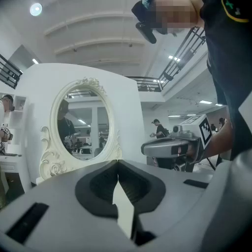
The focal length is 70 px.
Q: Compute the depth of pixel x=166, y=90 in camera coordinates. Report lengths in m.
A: 2.828 meters.
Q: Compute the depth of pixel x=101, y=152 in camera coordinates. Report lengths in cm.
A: 59.3 centimeters.
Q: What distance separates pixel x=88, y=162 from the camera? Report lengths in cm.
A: 44.3 centimeters.
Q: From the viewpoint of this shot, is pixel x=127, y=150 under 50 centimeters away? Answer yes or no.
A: No.
